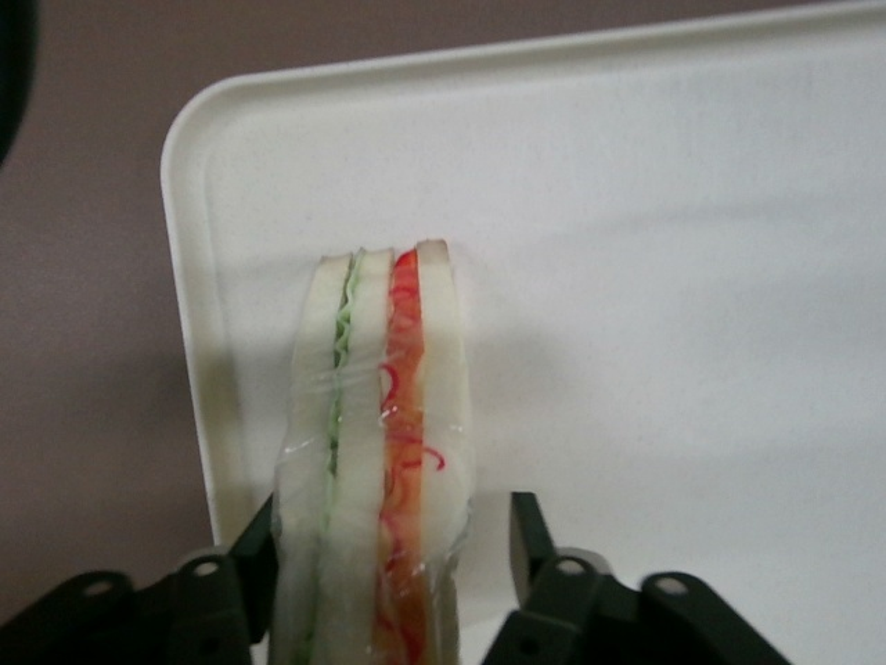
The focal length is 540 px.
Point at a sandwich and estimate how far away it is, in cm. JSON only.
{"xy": [375, 459], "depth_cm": 13.8}
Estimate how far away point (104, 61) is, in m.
0.197
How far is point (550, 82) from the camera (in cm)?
19.2
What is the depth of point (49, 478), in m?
0.212
